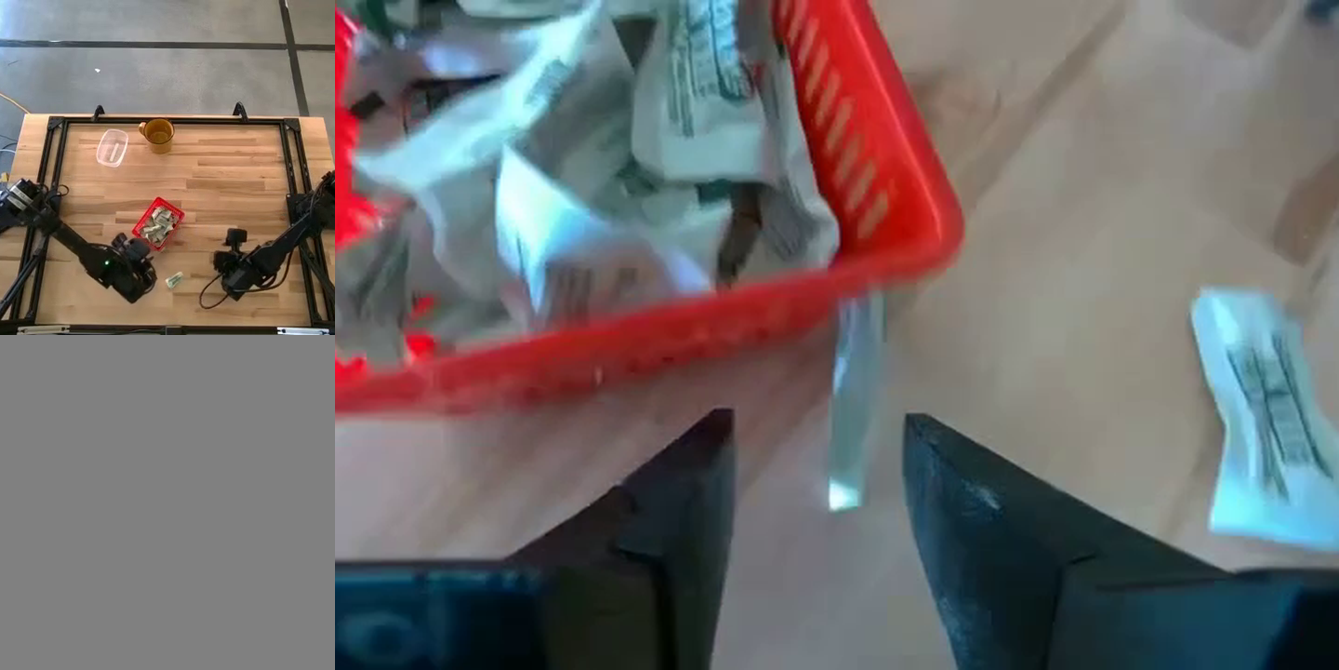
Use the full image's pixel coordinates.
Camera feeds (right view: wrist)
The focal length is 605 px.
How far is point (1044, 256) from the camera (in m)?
0.159
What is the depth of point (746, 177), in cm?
11.8
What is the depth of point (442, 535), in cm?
12.5
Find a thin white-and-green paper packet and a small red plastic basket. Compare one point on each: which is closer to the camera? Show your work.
Thin white-and-green paper packet: at (854, 401), depth ≈ 14.1 cm
Small red plastic basket: at (899, 177), depth ≈ 10.2 cm
Depths: 10.2 < 14.1
Closer: small red plastic basket
